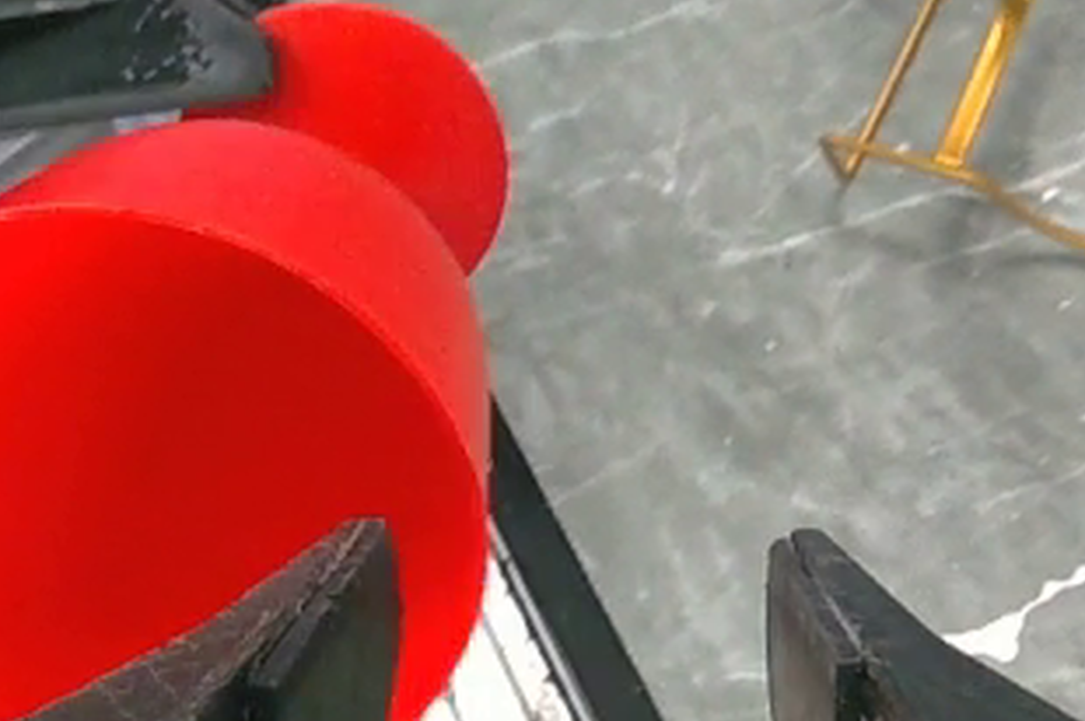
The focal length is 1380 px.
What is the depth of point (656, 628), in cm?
56.6
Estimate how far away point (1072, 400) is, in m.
0.535
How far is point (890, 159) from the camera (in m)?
0.545
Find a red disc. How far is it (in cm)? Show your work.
Position in the image: (372, 82)
Opposite edges: (273, 49), (507, 183)
Span in the image = √((507 − 273)² + (183 − 49)²) = 270 px
Physical span ≈ 5.8 cm
Distance = focal length × physical span / span in the image = 1380 × 5.8 / 270 = 29.6 cm
